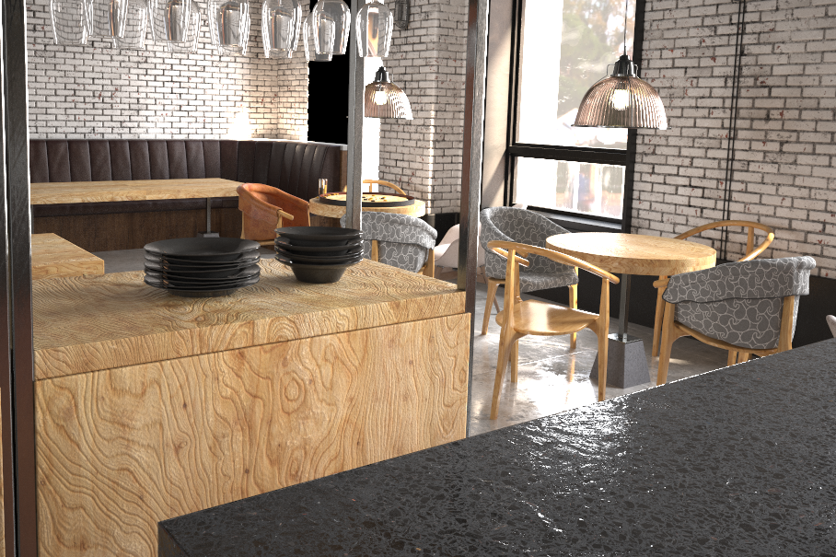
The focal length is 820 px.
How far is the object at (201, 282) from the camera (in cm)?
219.3
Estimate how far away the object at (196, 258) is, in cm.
218.6
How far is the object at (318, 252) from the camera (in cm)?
237.4
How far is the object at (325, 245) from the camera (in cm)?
237.1
